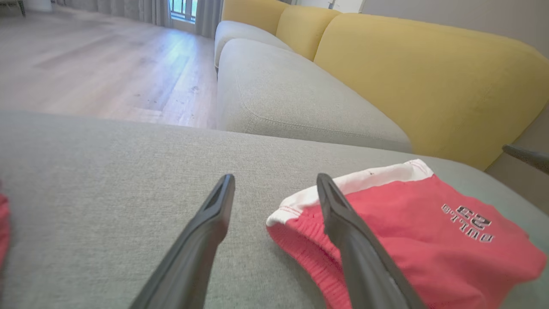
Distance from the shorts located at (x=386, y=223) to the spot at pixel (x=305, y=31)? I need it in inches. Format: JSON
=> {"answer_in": 70.5}
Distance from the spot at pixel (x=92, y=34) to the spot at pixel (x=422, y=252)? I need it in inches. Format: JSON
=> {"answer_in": 102.0}
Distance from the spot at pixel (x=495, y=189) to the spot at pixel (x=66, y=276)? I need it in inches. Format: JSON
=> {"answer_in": 25.1}
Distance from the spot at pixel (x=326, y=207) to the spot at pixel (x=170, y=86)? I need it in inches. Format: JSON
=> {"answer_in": 57.5}
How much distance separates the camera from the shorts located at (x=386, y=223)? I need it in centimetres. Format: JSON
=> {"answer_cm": 17.3}
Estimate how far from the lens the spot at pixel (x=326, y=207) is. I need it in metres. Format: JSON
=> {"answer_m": 0.092}
